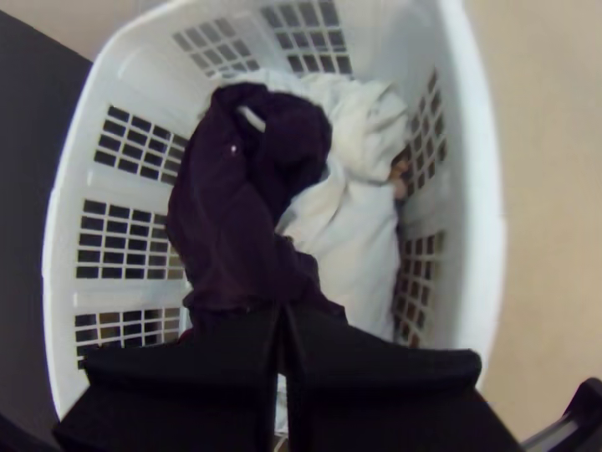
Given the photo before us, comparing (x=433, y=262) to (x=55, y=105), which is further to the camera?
(x=55, y=105)

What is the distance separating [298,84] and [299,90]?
0.033ft

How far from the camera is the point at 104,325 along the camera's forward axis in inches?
11.98

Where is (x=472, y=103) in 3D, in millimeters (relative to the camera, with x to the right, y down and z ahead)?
(100, -70, 134)

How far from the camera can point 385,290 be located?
25.7 cm

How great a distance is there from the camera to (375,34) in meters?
0.24

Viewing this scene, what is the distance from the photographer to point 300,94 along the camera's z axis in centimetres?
32.1

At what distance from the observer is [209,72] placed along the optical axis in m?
0.34

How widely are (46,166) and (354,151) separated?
0.79 metres

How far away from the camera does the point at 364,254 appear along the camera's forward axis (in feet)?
0.84

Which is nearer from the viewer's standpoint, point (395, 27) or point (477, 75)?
point (477, 75)

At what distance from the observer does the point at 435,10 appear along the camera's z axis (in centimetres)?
15.4

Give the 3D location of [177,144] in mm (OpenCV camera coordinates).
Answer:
(-190, -128, 408)

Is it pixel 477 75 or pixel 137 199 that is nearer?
pixel 477 75

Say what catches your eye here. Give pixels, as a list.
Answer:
- bunched dark garment [221,213]

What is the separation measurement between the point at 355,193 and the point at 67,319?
0.36 meters

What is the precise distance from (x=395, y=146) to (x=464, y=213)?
16.6 cm

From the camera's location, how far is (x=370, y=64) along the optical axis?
0.29 meters
